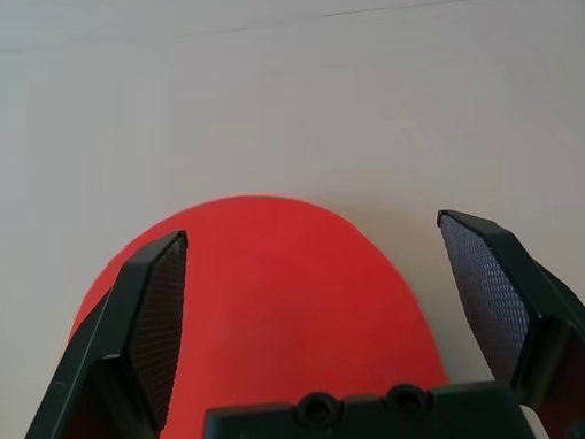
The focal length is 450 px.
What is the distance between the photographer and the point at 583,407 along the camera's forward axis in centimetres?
7.9

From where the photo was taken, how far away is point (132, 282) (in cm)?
9.9

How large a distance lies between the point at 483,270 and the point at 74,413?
8.7cm

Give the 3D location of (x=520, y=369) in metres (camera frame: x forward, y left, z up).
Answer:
(0.089, -0.045, -0.030)

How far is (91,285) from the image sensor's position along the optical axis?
210 millimetres

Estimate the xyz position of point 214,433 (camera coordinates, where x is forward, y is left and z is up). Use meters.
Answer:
(0.065, 0.011, -0.030)

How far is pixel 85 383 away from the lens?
7.8 cm

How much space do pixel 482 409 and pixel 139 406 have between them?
0.206 ft

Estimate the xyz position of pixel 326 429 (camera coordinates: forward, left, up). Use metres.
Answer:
(0.064, -0.005, -0.029)

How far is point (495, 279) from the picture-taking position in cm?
9.8

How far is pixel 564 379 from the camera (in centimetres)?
8.3

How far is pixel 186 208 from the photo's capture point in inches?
10.21

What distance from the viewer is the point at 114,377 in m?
0.084

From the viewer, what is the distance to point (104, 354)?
82 mm
